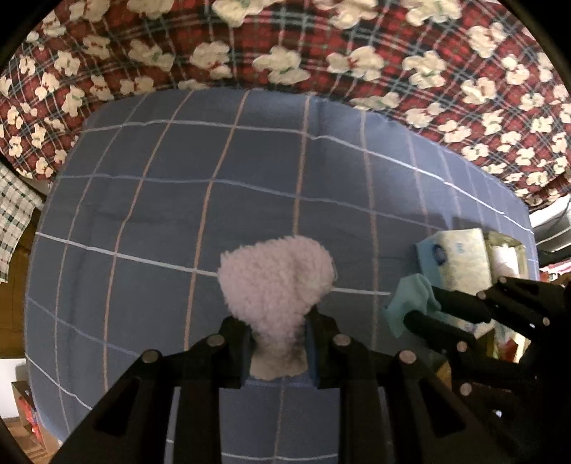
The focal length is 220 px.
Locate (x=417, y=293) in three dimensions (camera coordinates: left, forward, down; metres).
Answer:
(-0.090, 0.119, 0.033)

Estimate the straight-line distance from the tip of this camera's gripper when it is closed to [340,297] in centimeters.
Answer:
8.8

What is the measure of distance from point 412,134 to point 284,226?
11.69 inches

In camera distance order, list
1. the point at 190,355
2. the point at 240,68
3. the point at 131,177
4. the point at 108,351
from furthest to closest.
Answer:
the point at 240,68
the point at 131,177
the point at 108,351
the point at 190,355

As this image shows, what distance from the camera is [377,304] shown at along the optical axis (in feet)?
0.650

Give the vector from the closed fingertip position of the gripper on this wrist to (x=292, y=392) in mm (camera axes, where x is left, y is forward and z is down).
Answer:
(-12, 33, 99)

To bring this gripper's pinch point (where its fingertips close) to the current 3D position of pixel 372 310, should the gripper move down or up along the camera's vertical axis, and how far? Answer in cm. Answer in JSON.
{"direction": "down", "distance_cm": 3.2}

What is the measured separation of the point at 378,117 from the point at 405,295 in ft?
0.981

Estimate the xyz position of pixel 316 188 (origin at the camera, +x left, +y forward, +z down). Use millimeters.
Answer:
(-40, 225, -59)

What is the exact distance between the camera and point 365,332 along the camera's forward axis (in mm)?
188

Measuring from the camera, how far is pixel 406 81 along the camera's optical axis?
0.204 m

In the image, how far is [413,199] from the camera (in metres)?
0.247

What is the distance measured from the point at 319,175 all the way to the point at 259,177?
66mm

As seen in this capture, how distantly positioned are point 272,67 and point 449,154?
35.6cm

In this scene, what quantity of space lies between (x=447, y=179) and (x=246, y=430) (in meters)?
0.442

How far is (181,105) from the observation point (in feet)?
0.802

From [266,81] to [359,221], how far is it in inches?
9.28

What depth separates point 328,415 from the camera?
0.158 metres

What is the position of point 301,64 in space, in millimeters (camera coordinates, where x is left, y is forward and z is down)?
(-29, 212, -235)

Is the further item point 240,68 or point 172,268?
point 240,68

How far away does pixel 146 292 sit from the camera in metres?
0.171

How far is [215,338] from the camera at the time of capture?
0.078 metres

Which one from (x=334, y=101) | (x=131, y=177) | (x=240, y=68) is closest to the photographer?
(x=131, y=177)

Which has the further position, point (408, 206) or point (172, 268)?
point (408, 206)

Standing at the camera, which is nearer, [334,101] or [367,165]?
[367,165]

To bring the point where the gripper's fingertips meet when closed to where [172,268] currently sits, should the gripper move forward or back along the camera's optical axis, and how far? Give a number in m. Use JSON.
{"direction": "forward", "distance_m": 0.051}

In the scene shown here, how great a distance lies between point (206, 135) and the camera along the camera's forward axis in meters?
0.231
